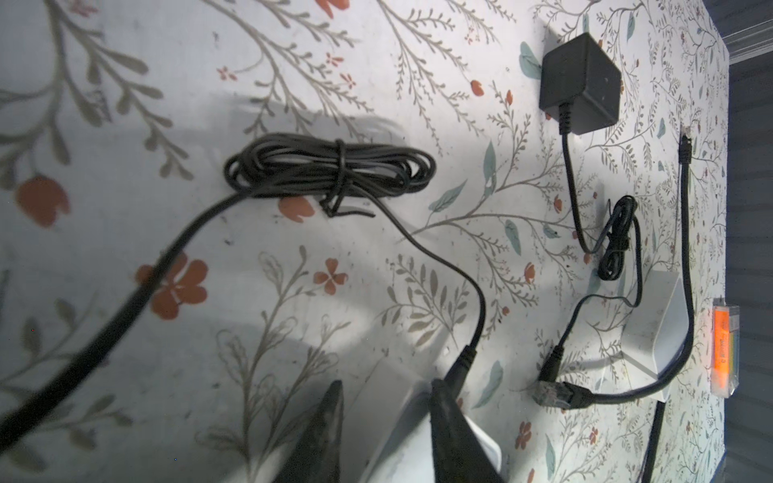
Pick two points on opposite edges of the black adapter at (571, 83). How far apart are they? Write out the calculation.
Physical size ~ 5.2 cm
Edge pixels: (541, 81), (620, 87)
Size in the image = sqrt((620 - 541)**2 + (87 - 81)**2) = 79 px
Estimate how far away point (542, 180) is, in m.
0.175
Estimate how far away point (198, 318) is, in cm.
7.9
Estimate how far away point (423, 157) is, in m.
0.117
